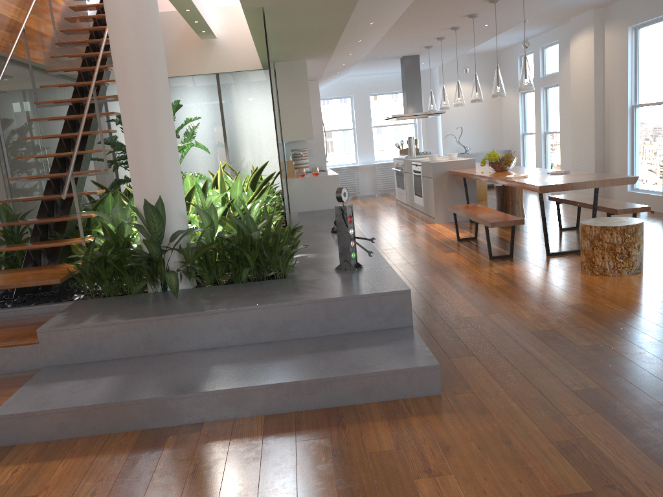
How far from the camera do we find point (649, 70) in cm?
726

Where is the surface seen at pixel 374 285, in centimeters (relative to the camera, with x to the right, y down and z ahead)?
(26, 22, 343)

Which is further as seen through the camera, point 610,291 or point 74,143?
point 74,143

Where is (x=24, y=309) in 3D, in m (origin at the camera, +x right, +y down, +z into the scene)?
(-1.98, 0.39, 3.70)

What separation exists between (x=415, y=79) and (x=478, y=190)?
7.11 ft

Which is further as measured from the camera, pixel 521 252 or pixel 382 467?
pixel 521 252

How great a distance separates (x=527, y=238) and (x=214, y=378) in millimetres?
4473

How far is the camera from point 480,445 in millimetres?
2285

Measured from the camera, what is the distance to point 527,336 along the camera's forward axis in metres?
3.41

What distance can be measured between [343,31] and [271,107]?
99.6 inches

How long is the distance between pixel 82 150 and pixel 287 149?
16.4ft

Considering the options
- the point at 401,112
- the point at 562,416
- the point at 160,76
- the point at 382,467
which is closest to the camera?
the point at 382,467

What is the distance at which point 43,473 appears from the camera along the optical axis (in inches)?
93.7

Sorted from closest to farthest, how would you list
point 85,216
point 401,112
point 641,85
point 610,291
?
point 610,291
point 85,216
point 641,85
point 401,112

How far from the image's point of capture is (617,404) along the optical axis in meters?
2.51

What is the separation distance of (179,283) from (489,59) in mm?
10132

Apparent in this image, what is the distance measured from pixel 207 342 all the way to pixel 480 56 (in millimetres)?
10331

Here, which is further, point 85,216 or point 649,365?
point 85,216

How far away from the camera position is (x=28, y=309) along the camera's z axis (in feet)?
12.1

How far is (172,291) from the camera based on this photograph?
350 cm

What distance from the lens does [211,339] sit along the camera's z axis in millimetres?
3244

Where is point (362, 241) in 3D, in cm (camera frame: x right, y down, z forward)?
(27, -6, 496)

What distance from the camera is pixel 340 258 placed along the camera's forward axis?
3917 mm
